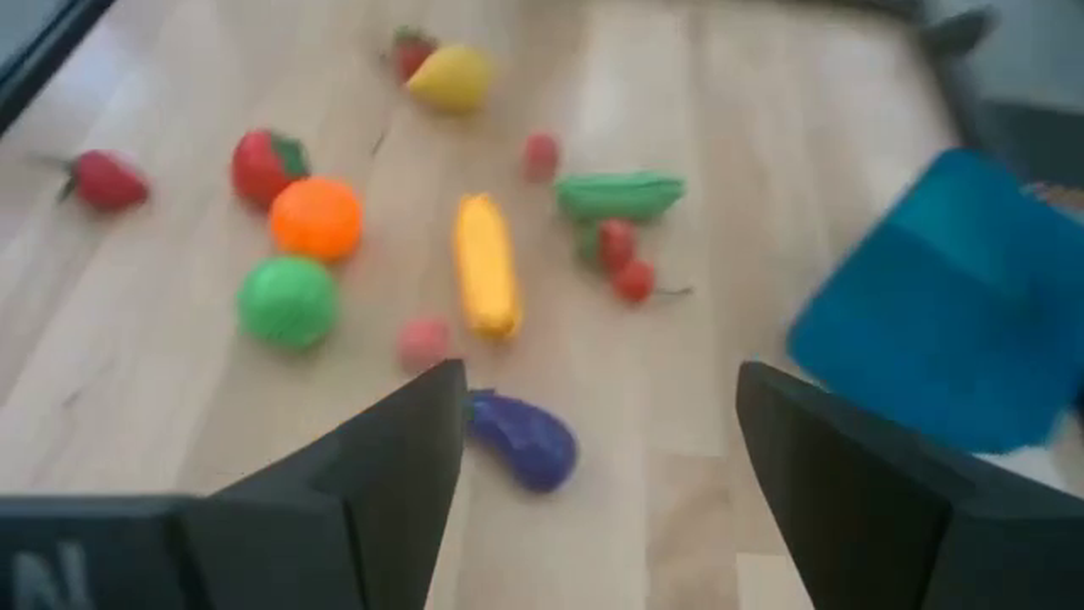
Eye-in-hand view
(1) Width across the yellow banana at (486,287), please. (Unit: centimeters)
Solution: 3.3 centimeters
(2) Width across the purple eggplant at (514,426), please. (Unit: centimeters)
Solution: 3.1 centimeters
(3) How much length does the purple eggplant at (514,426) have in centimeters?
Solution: 6.4 centimeters
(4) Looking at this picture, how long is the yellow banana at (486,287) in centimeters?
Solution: 8.8 centimeters
